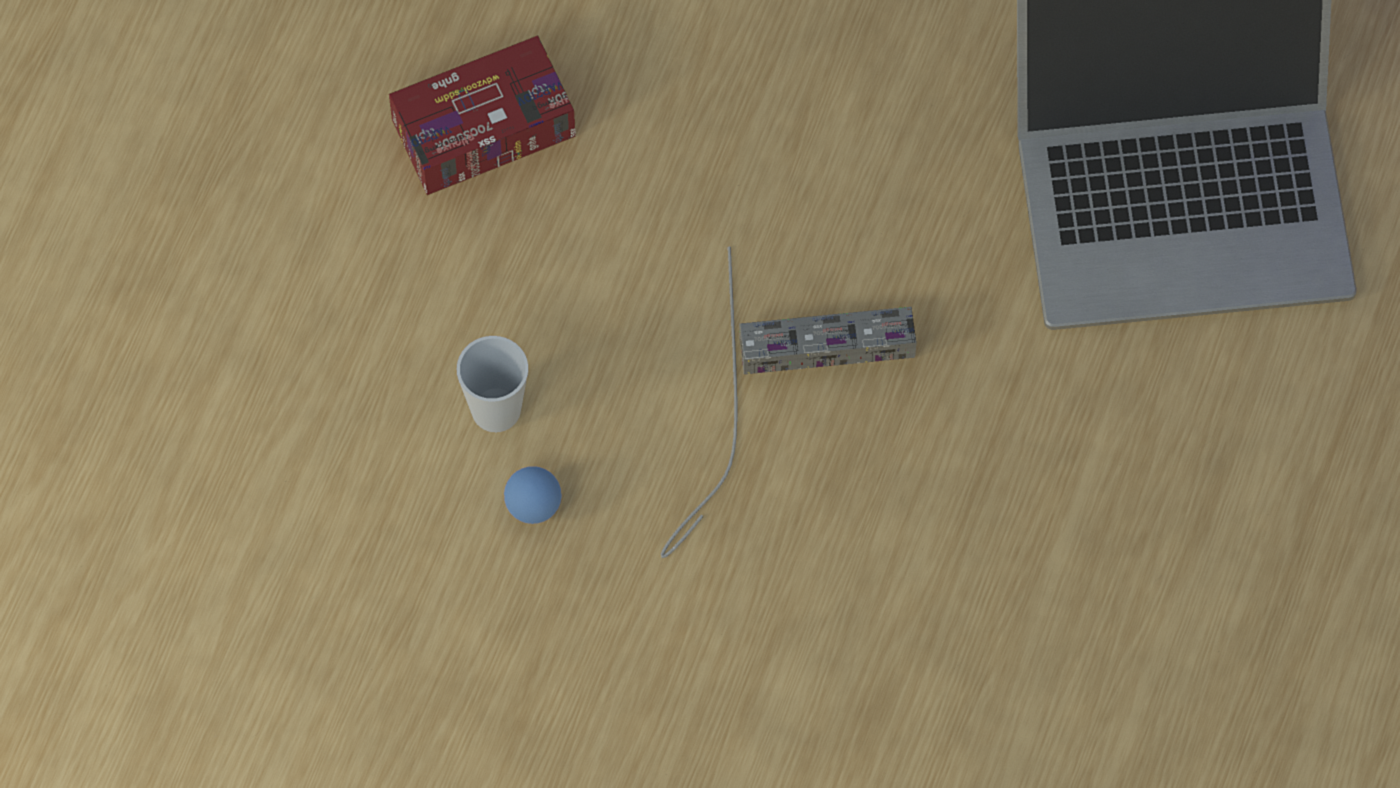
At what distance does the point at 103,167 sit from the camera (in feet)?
17.30

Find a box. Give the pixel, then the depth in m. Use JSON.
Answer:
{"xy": [827, 340], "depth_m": 5.157}

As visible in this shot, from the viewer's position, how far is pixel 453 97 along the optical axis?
523.6cm

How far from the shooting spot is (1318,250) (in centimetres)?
522.5

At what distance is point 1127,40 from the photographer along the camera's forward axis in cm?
520.0

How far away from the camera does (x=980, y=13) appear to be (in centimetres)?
534.4

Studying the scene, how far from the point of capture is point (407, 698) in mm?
5050

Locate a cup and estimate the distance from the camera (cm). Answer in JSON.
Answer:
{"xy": [493, 381], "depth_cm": 516.2}

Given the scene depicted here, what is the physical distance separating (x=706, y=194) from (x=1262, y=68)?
579 millimetres

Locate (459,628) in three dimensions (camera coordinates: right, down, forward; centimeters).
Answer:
(-23.7, 23.1, 507.8)

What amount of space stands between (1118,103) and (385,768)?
3.324ft

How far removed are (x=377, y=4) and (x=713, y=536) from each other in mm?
687

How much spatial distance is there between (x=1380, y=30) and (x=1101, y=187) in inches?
13.74

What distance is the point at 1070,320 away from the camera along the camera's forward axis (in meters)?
5.20

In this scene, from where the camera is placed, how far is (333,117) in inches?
208.54

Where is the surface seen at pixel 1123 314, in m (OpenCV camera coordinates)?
(0.427, -0.080, 5.198)
